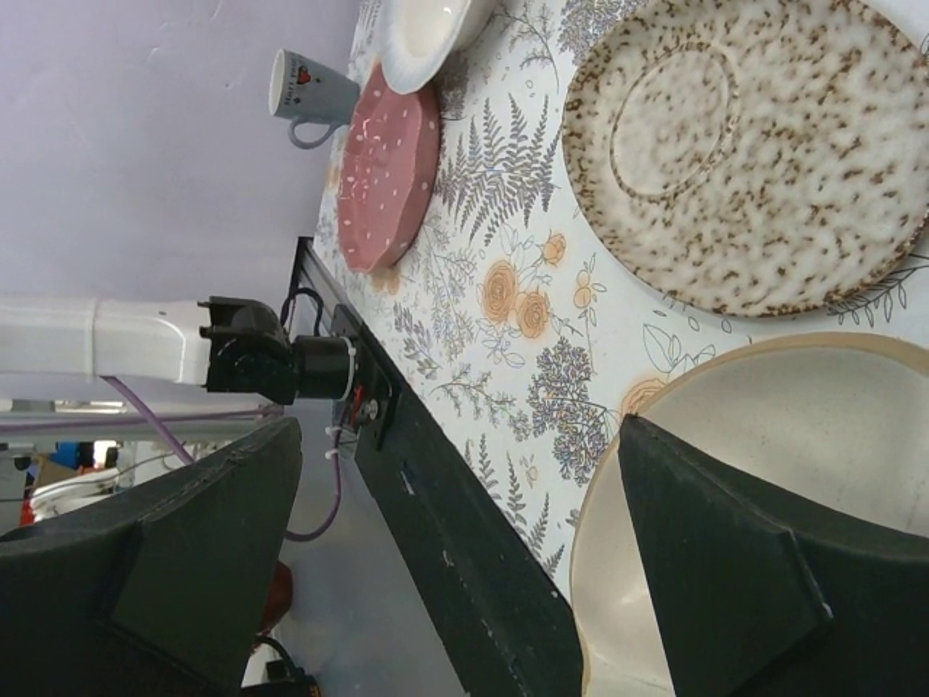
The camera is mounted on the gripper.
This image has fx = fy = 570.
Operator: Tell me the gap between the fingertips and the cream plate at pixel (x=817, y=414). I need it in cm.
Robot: The separation between the fingertips and the cream plate at pixel (x=817, y=414) measures 10.9 centimeters.
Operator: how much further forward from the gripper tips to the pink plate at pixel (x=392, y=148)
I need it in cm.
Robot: In the gripper's forward direction, the gap from the tips to the pink plate at pixel (x=392, y=148) measures 39.9 centimeters.
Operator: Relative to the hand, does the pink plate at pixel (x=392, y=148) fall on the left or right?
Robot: In this image, the pink plate at pixel (x=392, y=148) sits on the gripper's left.
